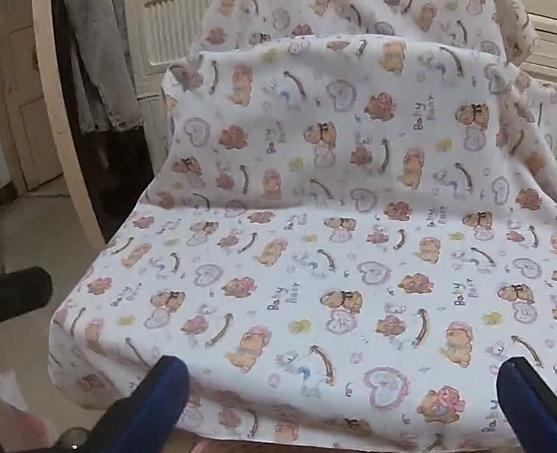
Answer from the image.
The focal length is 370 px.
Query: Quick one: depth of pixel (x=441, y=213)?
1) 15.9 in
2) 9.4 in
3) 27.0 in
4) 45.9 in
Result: 1) 15.9 in
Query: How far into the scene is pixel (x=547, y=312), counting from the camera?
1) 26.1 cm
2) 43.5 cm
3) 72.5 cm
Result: 1) 26.1 cm
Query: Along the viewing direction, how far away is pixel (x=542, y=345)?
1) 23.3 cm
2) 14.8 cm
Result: 1) 23.3 cm
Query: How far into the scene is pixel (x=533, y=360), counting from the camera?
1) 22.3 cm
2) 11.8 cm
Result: 1) 22.3 cm
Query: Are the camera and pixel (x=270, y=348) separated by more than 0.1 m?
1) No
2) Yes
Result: 2) Yes
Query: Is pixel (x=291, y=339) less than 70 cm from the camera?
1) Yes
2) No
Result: 1) Yes
